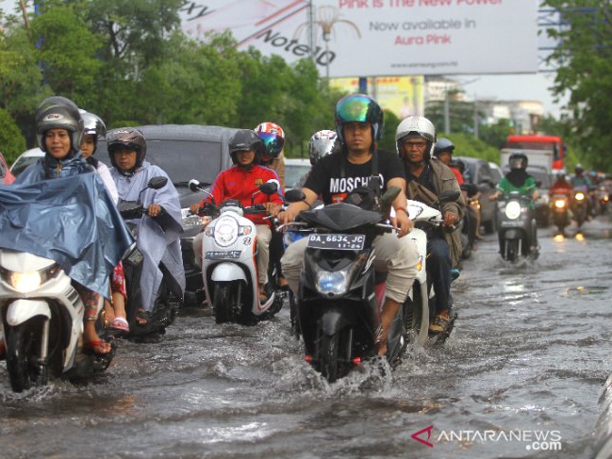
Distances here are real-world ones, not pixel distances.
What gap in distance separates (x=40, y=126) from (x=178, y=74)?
58.3 feet

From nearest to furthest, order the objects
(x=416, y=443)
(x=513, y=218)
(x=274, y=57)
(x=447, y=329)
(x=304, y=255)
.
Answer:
(x=416, y=443) < (x=304, y=255) < (x=447, y=329) < (x=513, y=218) < (x=274, y=57)

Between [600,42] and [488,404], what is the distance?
4333 cm

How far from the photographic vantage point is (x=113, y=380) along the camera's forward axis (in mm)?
7898

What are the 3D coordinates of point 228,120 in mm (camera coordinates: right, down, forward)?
(-1864, -2637, 30727)

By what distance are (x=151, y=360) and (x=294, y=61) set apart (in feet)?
107

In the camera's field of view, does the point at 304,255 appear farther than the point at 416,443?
Yes

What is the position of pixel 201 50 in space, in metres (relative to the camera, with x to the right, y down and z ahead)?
(-2.40, -4.10, 29.18)

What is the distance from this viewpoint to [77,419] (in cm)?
649

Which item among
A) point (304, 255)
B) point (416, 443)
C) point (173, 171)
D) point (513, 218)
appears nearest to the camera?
point (416, 443)

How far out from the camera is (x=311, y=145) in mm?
10617

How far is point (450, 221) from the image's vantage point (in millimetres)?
8942

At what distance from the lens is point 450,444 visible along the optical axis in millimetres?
5972

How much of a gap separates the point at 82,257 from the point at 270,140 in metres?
4.60

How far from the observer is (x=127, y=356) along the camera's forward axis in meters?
8.99

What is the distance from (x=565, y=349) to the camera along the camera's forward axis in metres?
9.09

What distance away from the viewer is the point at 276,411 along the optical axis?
264 inches

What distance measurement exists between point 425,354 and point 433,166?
155 centimetres

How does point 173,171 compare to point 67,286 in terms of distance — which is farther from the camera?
point 173,171

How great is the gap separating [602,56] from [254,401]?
1714 inches

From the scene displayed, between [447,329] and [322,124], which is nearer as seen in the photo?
[447,329]

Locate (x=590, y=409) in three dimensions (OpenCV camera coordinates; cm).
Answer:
(151, 96, 678)

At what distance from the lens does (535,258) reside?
17.8m
